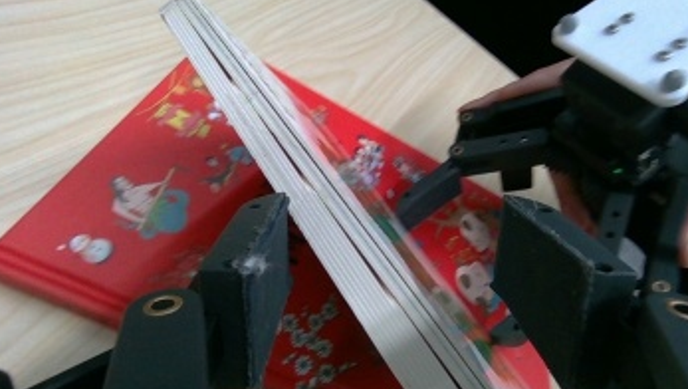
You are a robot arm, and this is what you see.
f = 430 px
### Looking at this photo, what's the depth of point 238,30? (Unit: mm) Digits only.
295

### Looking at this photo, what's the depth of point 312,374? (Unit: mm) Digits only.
165

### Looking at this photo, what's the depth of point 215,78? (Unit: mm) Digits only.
128

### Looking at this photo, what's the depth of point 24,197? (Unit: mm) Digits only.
167

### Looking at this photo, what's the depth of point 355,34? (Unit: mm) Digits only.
365

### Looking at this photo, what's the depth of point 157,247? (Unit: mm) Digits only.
167

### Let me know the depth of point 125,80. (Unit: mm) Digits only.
223

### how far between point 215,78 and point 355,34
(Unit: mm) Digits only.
263

